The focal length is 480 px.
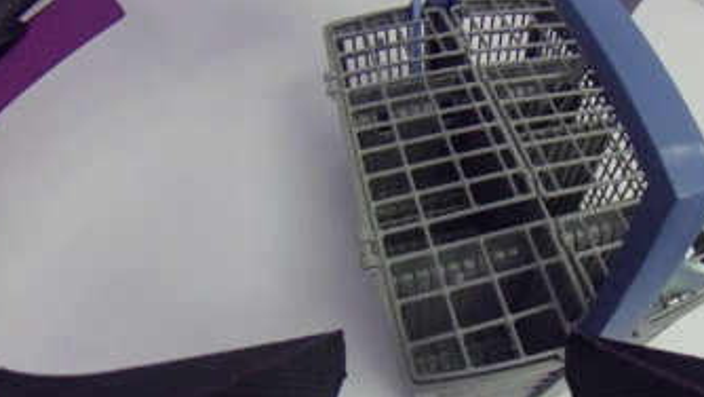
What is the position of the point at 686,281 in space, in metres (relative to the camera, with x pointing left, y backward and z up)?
(-0.129, -0.152, -0.033)

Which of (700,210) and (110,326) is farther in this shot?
(110,326)

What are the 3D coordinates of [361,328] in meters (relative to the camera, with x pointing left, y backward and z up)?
(-0.004, -0.294, -0.081)

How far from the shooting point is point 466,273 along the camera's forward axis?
178mm

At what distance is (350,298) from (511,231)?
5.93 inches

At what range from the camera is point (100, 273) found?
345mm

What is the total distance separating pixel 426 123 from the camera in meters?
0.22

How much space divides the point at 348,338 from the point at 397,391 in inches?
1.78

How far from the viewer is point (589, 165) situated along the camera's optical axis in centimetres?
19.6

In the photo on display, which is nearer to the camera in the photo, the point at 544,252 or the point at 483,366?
the point at 483,366

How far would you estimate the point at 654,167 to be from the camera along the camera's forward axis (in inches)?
3.65

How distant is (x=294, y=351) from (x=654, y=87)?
10.2cm

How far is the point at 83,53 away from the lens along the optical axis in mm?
540

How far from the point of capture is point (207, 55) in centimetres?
48.0

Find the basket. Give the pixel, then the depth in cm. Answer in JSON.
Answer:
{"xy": [481, 199], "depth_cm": 19.9}

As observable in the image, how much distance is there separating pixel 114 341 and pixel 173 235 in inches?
3.65

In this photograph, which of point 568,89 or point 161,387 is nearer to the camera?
point 161,387

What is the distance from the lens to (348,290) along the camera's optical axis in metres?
0.31
